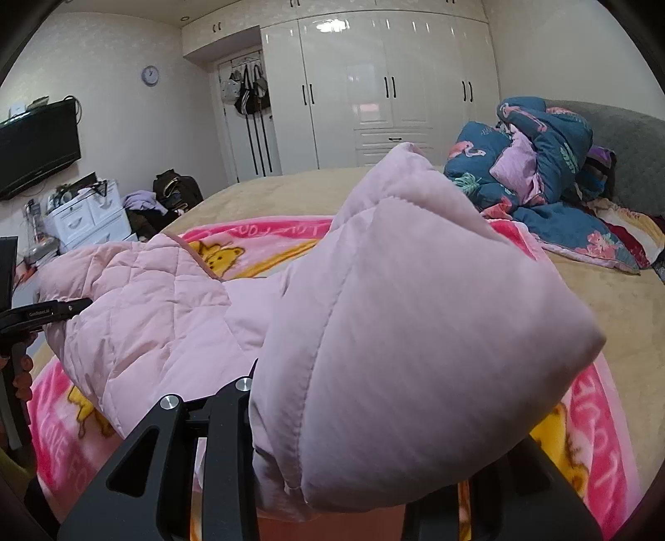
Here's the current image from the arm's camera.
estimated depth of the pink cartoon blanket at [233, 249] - 0.639 m
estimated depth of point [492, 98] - 1.758 m
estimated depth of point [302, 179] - 1.396 m
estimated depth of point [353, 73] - 1.897 m
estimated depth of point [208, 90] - 2.430 m
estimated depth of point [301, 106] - 2.138 m
